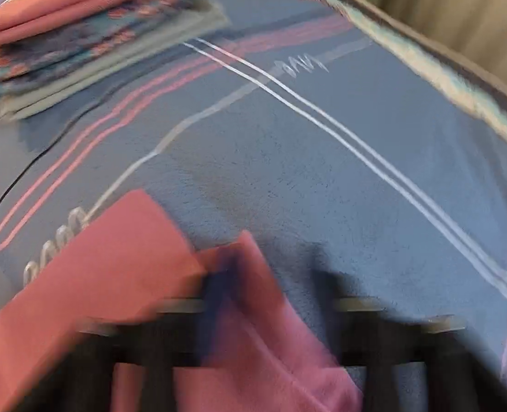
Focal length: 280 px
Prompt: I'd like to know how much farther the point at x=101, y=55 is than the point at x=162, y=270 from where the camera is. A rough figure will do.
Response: ~2 inches

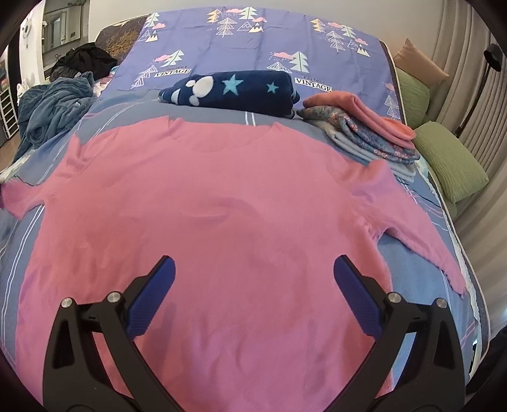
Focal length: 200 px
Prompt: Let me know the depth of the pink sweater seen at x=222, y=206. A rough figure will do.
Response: ~7 inches

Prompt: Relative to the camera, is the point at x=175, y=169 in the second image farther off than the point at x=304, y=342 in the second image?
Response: Yes

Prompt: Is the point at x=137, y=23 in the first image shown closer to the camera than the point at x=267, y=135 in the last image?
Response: Yes

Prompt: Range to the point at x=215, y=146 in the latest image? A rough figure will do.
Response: ~10 inches

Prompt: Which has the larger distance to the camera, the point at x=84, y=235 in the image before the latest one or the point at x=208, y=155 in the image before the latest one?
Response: The point at x=208, y=155 in the image before the latest one

